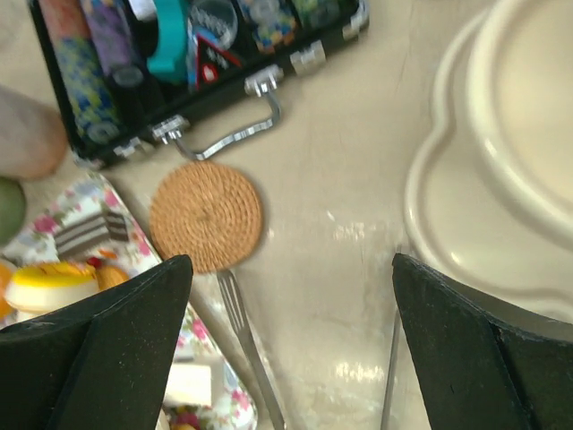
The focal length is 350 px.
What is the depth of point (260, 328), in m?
0.317
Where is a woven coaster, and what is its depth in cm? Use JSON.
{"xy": [206, 219], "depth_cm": 32.2}
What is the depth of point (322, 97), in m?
0.317
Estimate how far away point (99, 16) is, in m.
0.324
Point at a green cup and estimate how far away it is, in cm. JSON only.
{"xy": [12, 201], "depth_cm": 37.3}
